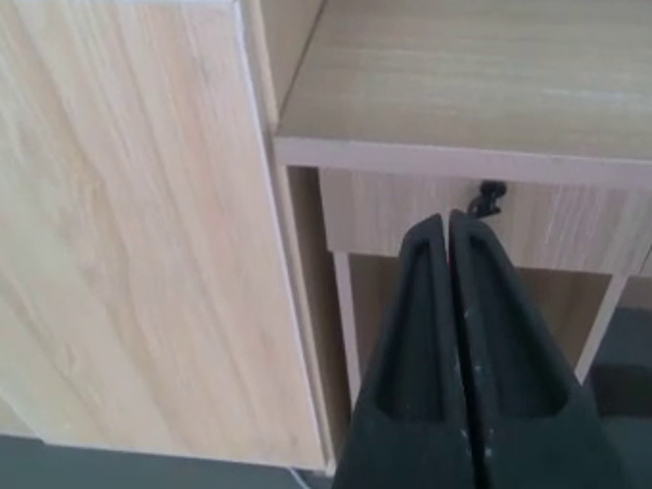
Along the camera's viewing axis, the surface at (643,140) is 0.464 meters out.
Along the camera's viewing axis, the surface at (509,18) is 0.584 meters out.
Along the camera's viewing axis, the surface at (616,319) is 1.125 meters out.
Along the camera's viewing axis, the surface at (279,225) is 0.553 meters out.
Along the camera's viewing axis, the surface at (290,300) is 0.624 meters out.
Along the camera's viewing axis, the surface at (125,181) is 0.537 meters out.
